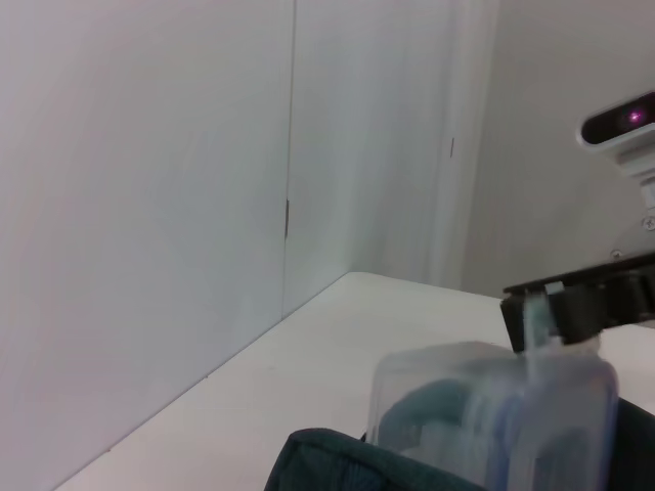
Does the point at (231, 251) fall at a range of less than 30 cm from the camera? (yes/no)
No
Is the point at (216, 150) less than 30 cm away from where the picture was taken? (yes/no)
No
Guess how far the point at (93, 382) is from the lens. In cm, please. No need to be exact.
45
From where this photo was taken, how far away is the point at (334, 335)? In cm, please. No need to be exact.
72
between the point at (402, 316) and the point at (419, 51) which is further from camera
point at (419, 51)
